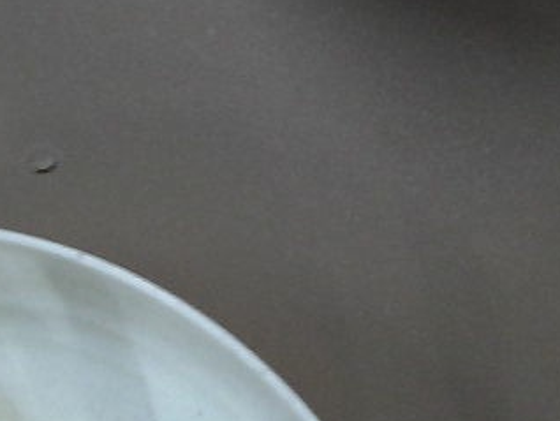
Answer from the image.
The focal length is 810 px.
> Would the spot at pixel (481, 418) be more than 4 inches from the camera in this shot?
Yes
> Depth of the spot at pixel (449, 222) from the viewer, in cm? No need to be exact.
16 centimetres
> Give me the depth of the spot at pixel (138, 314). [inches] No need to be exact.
6 inches
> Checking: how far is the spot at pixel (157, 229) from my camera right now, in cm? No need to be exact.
17 centimetres
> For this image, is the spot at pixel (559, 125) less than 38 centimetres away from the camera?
Yes
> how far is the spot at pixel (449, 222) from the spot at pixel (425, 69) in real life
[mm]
31 millimetres
